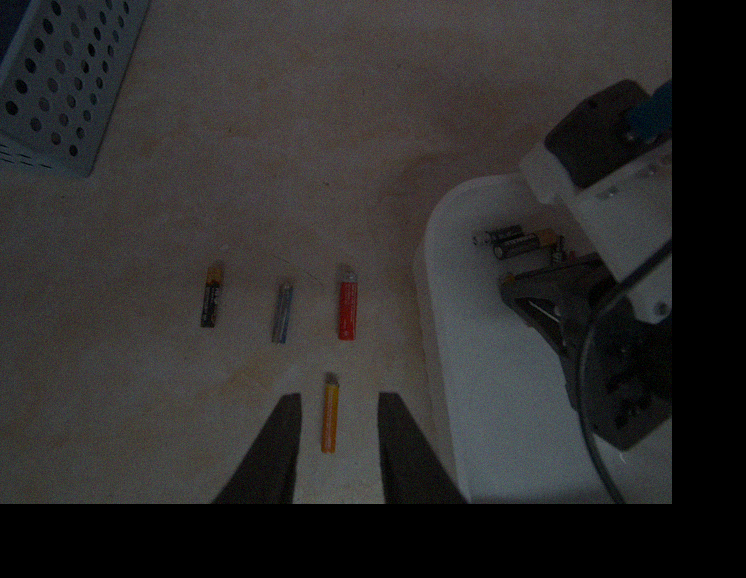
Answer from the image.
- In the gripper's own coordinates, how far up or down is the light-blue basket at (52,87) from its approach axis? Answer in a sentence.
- From the hand camera's perspective, the light-blue basket at (52,87) is offset from the gripper centerline by 9.3 centimetres up.
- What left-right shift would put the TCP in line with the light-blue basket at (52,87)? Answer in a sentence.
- The sideways correction needed to align the end effector with the light-blue basket at (52,87) is 19.7 centimetres left.
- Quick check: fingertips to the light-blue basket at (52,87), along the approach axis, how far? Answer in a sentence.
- Moving straight along its axis, the tool tip reaches the level of the light-blue basket at (52,87) after 16.0 centimetres.
